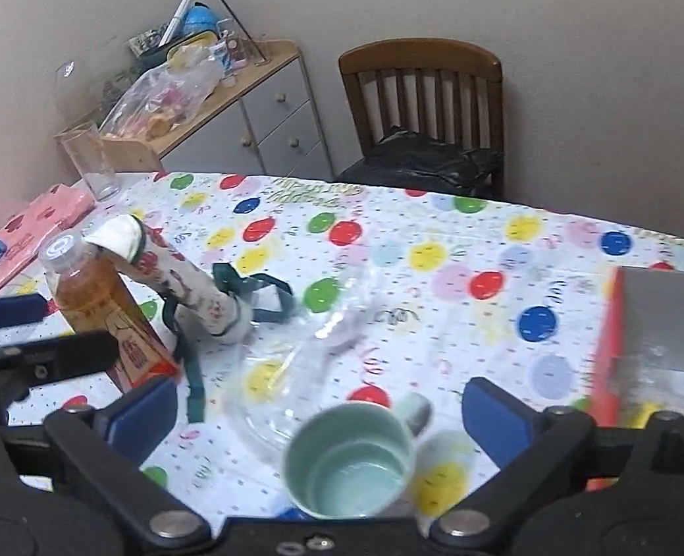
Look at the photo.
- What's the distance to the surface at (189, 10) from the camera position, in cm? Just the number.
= 114.2
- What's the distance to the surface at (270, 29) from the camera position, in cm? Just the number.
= 120.9
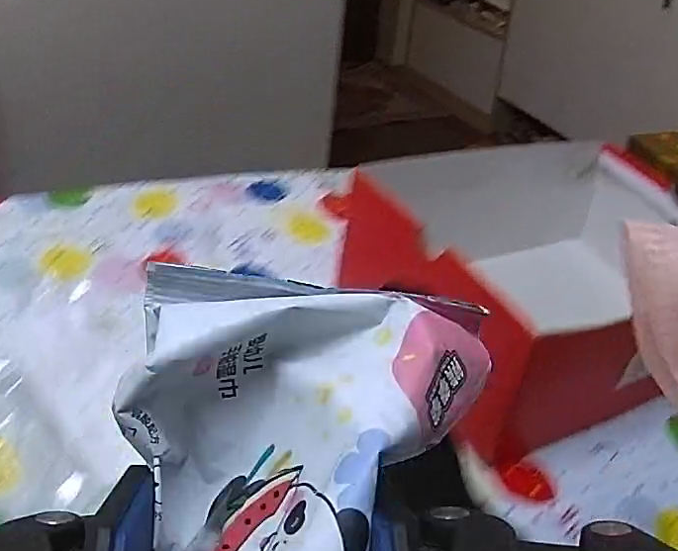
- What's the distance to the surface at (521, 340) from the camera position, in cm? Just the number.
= 38.5
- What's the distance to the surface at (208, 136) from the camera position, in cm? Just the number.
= 139.9
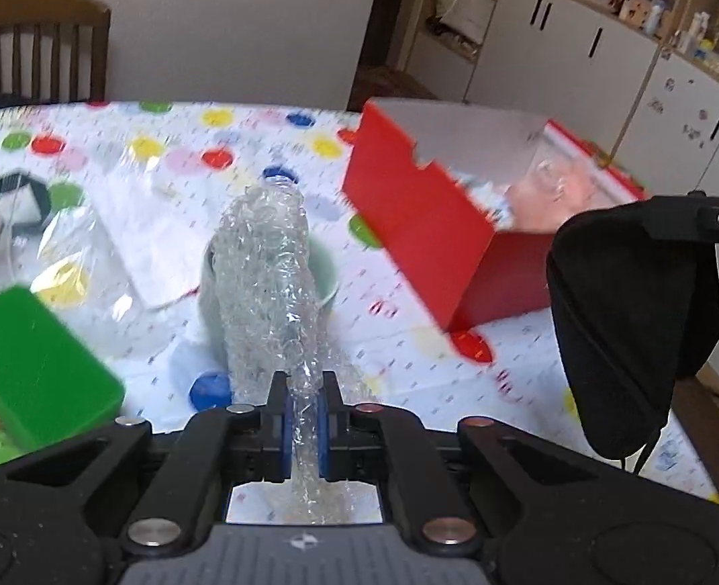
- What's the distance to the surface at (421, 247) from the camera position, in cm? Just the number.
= 40.5
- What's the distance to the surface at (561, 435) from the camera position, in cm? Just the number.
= 34.9
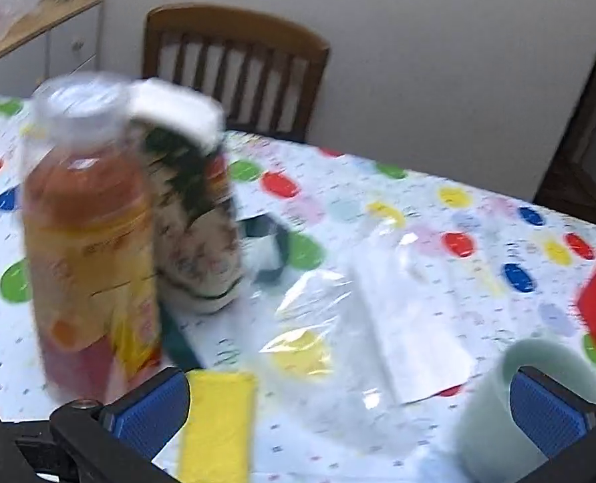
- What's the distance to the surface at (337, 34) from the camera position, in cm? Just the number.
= 108.9
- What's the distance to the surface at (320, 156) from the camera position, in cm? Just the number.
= 56.7
